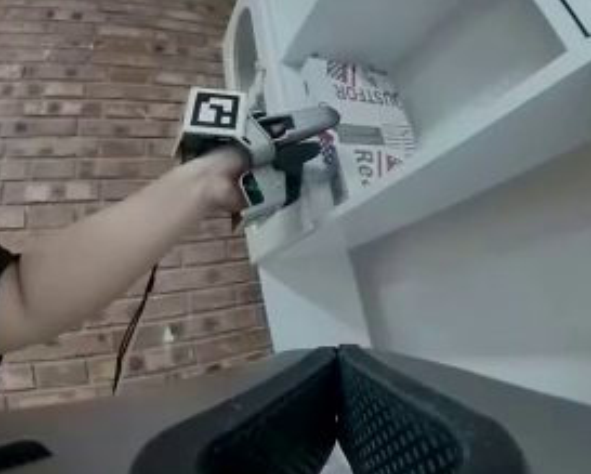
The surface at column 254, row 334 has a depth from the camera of 82.1 centimetres.
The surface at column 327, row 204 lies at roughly 45.8 centimetres from the camera.
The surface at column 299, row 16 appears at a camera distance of 59.3 centimetres.
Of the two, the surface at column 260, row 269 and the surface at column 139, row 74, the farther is the surface at column 139, row 74.
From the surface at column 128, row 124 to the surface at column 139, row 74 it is 17.5 centimetres.
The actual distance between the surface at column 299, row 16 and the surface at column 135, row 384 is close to 86.9 centimetres.
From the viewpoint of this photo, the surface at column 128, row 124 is 80.9 centimetres away.
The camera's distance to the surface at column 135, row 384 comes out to 68.5 centimetres.
